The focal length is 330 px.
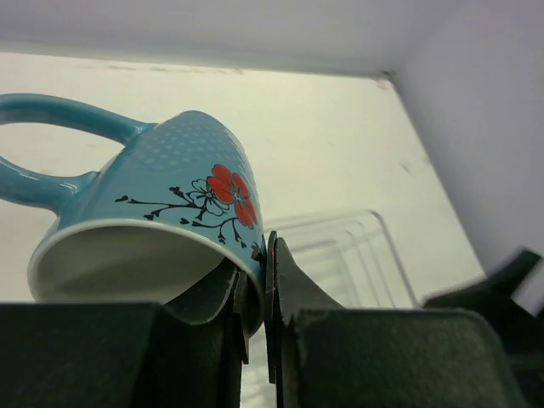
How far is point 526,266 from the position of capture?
30.7 centimetres

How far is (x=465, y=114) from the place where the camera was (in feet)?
2.560

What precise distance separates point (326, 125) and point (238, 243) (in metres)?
0.646

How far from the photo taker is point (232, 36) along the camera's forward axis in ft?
2.104

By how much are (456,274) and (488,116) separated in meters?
0.364

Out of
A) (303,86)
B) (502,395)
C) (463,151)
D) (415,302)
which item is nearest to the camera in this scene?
(502,395)

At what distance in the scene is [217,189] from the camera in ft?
0.400

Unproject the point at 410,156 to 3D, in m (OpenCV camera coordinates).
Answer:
(0.322, -0.121, 0.802)

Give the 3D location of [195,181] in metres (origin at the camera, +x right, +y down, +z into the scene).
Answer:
(-0.029, -0.009, 0.117)

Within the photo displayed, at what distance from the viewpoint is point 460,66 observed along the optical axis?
77.6 centimetres

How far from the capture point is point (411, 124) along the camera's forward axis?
861 mm

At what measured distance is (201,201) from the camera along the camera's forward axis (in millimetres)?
112

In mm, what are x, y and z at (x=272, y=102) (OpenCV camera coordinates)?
(-10, -214, 679)

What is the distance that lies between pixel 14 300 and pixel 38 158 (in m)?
0.188

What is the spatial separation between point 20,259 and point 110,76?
12.57 inches

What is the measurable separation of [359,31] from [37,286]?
801 mm

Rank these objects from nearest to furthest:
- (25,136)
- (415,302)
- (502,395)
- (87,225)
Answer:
1. (502,395)
2. (87,225)
3. (25,136)
4. (415,302)

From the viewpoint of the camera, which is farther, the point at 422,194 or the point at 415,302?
the point at 422,194

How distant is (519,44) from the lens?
2.202 feet

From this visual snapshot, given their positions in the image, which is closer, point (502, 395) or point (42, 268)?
point (502, 395)

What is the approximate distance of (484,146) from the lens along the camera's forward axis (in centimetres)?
75.2

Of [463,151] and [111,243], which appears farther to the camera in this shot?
[463,151]
